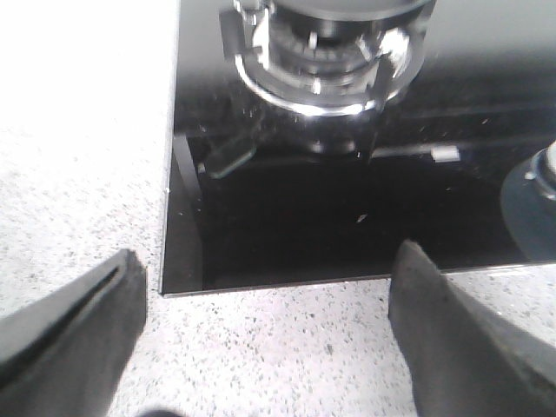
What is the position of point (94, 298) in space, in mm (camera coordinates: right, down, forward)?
(-37, 22, 86)

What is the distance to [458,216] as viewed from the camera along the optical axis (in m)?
0.316

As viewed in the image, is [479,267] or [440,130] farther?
[440,130]

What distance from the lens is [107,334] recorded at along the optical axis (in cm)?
9.0

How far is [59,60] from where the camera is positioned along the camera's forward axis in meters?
0.433

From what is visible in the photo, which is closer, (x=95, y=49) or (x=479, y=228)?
(x=479, y=228)

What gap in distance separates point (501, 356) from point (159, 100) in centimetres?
37.4

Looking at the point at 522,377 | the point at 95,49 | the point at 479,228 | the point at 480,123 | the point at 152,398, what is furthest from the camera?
the point at 95,49

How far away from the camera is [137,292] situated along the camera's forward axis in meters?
0.106

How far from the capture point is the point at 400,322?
0.112 m

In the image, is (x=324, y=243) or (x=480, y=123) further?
(x=480, y=123)

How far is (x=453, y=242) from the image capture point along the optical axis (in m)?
0.303

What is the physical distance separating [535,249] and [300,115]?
0.209 m

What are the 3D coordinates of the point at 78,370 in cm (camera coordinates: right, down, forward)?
(-3.7, 3.3, 7.9)

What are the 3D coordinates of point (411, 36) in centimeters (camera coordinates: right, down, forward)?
(13.1, -15.1, 42.3)

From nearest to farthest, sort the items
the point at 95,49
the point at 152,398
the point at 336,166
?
the point at 152,398
the point at 336,166
the point at 95,49

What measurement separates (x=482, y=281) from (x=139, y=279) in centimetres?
25.3

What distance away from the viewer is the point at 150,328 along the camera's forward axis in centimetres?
27.6

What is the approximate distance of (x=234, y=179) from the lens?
33.9 cm

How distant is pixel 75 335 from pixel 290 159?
282mm

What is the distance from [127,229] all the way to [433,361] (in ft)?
0.882

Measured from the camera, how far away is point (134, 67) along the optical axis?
42.5cm
